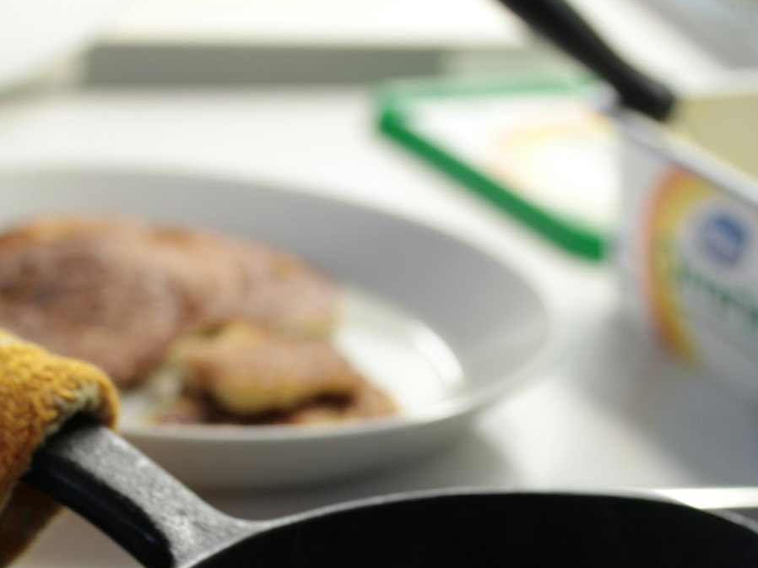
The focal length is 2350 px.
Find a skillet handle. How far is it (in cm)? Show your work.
Position in the image: (129, 496)
Endpoints: (43, 446), (218, 547)
Apparent size = sqrt((218 - 43)^2 + (547 - 446)^2) = 202 px
Actual size ≈ 6.5 cm
Distance = focal length * actual size / apparent size = 2350 * 6.5 / 202 = 75.6 cm
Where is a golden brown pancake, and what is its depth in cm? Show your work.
Position in the image: (271, 380)
Endpoints: (172, 362), (392, 400)
Apparent size = sqrt((392 - 172)^2 + (400 - 362)^2) = 223 px
Actual size ≈ 9.6 cm
Distance = focal length * actual size / apparent size = 2350 * 9.6 / 223 = 101.2 cm
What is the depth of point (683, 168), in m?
1.10
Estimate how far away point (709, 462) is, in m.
1.06
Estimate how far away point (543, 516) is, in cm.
82.9
